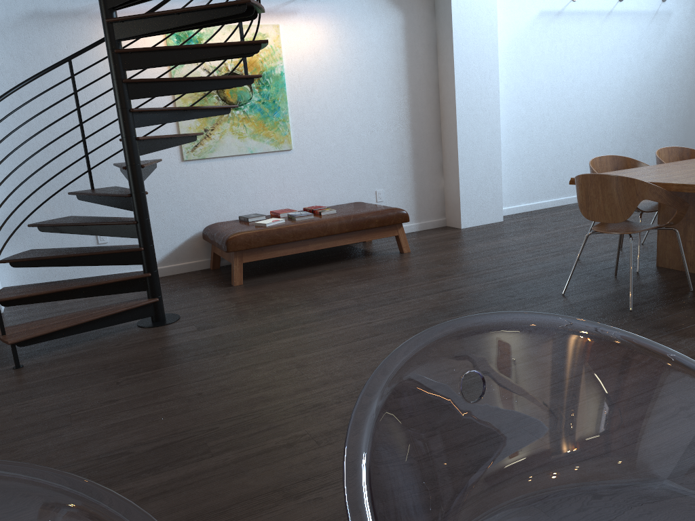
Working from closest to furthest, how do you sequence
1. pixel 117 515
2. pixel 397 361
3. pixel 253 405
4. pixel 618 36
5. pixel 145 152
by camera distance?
pixel 117 515 → pixel 397 361 → pixel 253 405 → pixel 145 152 → pixel 618 36

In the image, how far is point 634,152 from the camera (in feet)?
27.1

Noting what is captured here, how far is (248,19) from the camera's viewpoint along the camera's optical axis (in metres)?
3.94

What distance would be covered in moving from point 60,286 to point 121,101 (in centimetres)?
130

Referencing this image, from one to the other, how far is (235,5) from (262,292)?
2168 mm

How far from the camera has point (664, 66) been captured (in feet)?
27.0

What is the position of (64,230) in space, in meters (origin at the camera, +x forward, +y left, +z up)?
(4.41, 2.08, 0.22)

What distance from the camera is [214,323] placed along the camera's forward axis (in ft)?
13.6

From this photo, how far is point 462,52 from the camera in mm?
6453

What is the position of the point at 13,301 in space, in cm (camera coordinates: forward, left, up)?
(391, 217, -27)

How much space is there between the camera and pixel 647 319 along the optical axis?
3.53 meters

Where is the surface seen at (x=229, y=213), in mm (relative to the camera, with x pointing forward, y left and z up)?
(5936, 1161, 465)

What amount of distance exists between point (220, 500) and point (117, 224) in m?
2.63

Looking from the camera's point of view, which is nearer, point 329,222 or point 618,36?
point 329,222

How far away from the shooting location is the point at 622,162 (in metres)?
5.00

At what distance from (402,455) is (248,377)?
8.74 feet

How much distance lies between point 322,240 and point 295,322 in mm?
1562

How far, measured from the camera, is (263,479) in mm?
2249

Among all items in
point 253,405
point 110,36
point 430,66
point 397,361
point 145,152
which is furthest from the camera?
point 430,66

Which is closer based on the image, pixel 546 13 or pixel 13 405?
pixel 13 405

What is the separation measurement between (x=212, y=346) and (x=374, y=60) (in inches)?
153

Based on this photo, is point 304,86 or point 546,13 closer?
point 304,86

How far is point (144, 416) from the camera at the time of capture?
285cm
